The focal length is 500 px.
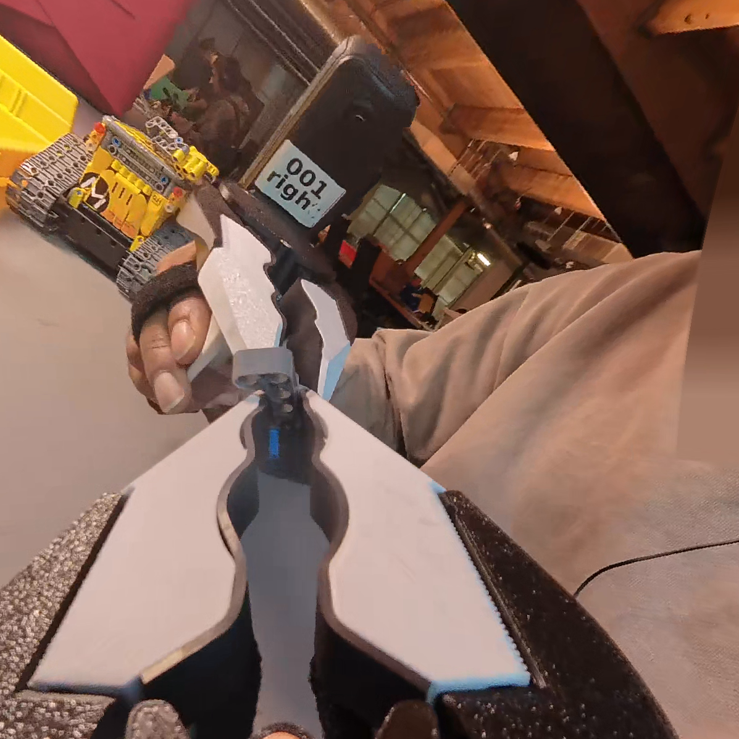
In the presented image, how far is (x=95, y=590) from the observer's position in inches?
2.59

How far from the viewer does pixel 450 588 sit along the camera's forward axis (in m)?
0.075

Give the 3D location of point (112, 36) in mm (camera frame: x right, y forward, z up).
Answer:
(-421, 850, 523)

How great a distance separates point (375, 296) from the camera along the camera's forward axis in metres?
4.195

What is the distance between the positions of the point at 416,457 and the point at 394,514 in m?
0.378

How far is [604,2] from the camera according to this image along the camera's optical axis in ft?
13.108

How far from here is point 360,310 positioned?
3.910 metres

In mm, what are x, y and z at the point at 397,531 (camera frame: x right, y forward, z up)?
(5, 86, -30)

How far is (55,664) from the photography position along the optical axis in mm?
55

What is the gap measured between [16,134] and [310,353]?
1.626 feet

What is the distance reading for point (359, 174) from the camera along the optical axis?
0.272 metres

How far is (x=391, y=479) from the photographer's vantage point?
100mm

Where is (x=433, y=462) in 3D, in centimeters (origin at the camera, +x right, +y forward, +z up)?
(4.5, 36.3, -7.2)

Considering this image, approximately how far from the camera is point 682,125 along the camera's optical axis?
4425 mm
